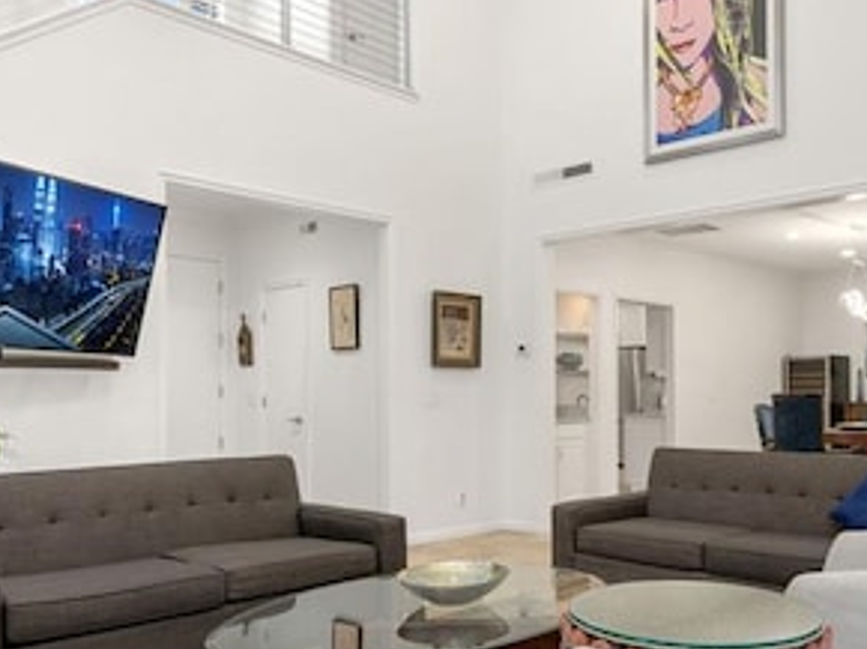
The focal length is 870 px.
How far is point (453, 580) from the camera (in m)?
2.995
